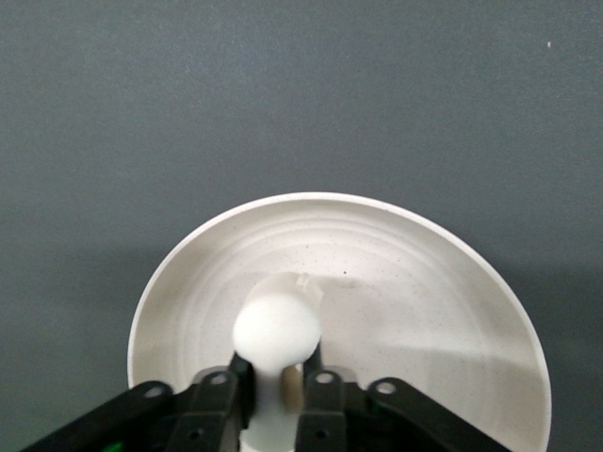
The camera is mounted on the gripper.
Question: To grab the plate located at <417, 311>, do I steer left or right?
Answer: right

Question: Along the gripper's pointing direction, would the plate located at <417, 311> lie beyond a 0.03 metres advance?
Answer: No

